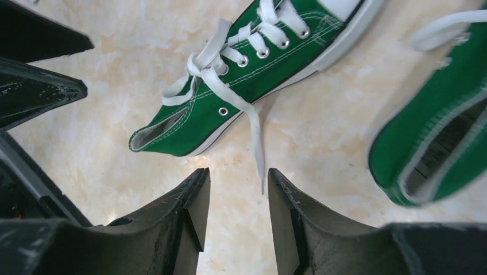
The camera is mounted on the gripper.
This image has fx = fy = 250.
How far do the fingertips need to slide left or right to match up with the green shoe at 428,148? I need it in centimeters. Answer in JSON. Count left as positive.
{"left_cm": -11.2}
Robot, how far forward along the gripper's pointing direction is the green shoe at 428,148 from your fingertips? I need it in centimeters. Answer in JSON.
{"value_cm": 0.7}
